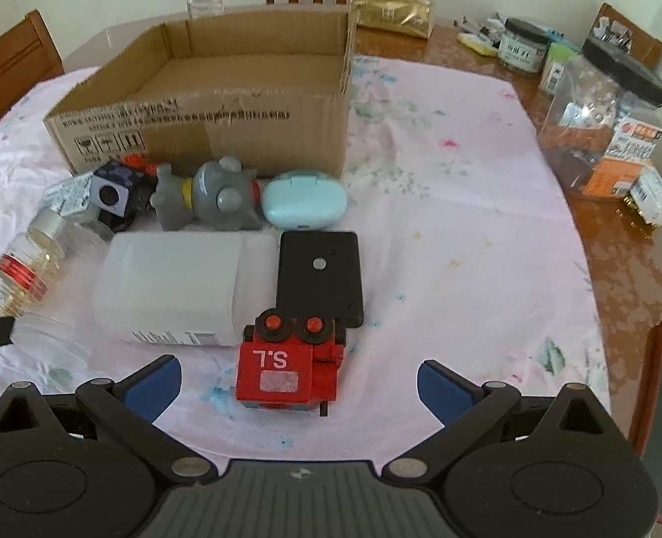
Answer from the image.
If you measured straight from the gold tissue pack at column 391, row 11 to the red toy train at column 288, row 366 with a ruler, what would you get? -> 55 cm
If you measured straight from the spot at pixel column 562, row 353 to the white plastic box at column 174, row 287 with a ruler, what would you get? -> 24 cm
If you measured straight from the black slab at column 320, row 277 to the dark cube at column 112, row 193 with a ruler, what would you get? -> 16 cm
If you measured straight from the empty cardboard box at column 214, row 104 to the pale blue case at column 303, row 198 with a ruler, what would you get? -> 9 cm
If you measured straight from the spot at pixel column 239, row 283 to the spot at pixel column 585, row 361 with a ruler, what would you get? -> 23 cm
If you measured straight from the spot at pixel column 243, row 15 to the spot at pixel column 555, row 219 with a ruler, what would you get? -> 41 cm
Depth reading at the pale blue case at column 303, row 198? -> 24 cm
